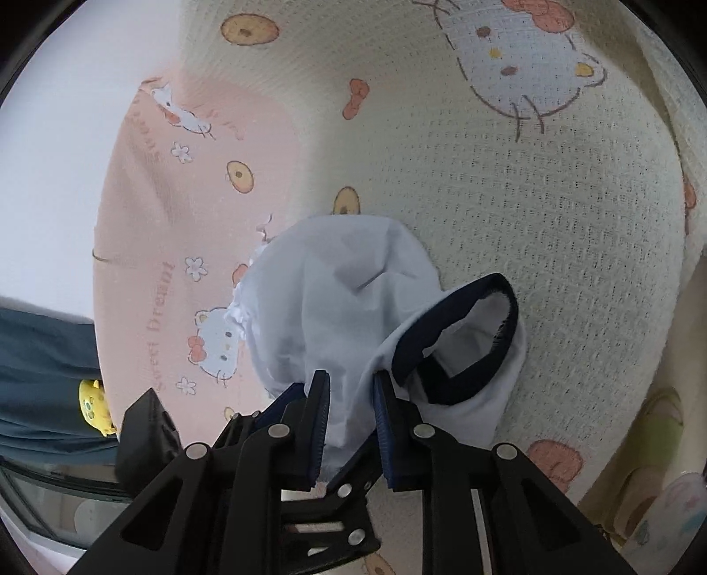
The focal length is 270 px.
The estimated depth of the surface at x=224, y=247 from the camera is 52.4 cm.
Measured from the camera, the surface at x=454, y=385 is 12.4 cm away.
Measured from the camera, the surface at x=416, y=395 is 13.4 cm away.
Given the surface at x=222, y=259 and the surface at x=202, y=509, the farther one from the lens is the surface at x=222, y=259.
